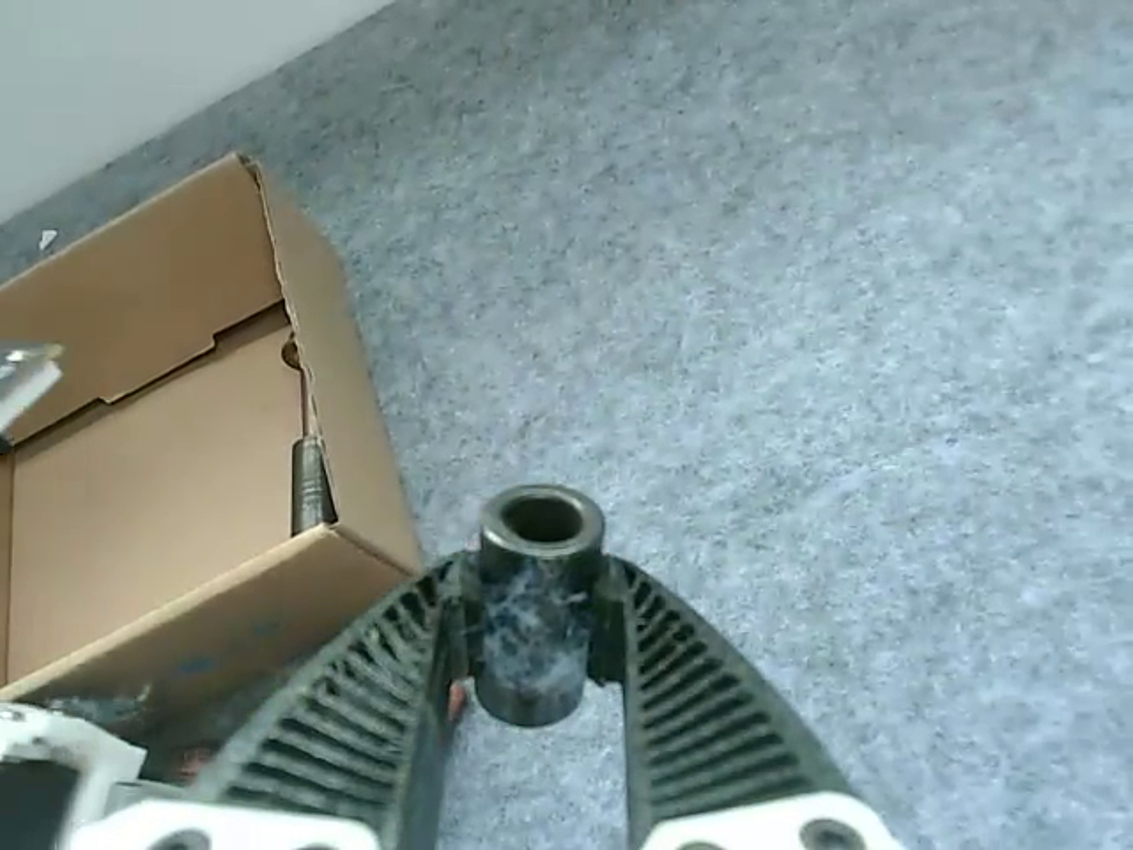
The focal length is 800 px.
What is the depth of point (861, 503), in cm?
20.7
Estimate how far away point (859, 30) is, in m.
0.280
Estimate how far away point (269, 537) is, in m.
0.258
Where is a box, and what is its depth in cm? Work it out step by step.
Position in the image: (154, 571)
Edge pixels: (99, 231), (228, 690)
Span in the image = √((228 − 99)² + (690 − 231)²) = 477 px
Real span ≈ 16.0 cm
Distance = focal length × real span ÷ span in the image = 800 × 16.0 ÷ 477 = 26.8 cm
